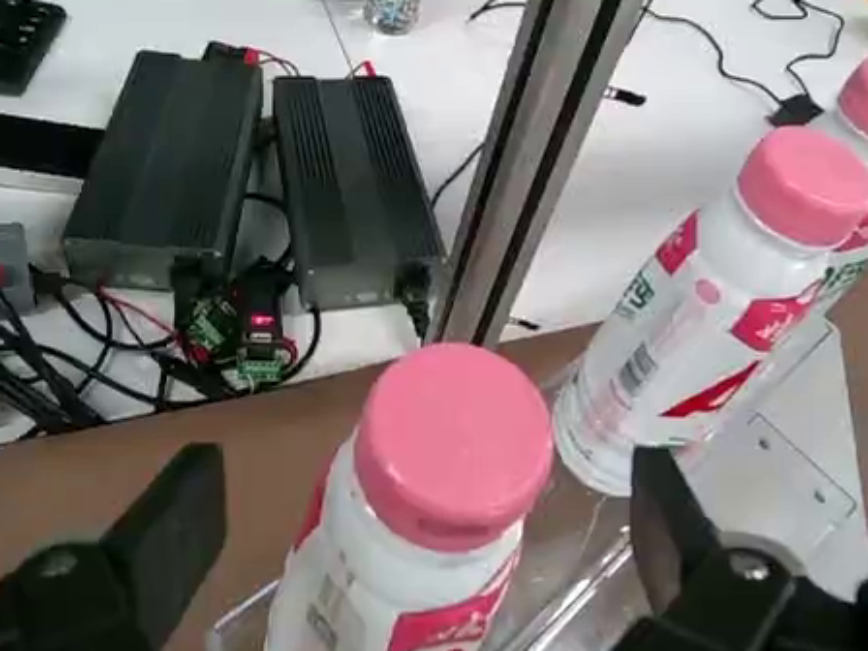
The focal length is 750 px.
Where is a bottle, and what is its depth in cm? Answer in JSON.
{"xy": [733, 279], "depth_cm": 25.6}
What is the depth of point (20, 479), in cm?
48.9
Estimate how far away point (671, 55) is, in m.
1.058
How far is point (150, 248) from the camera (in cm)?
58.0
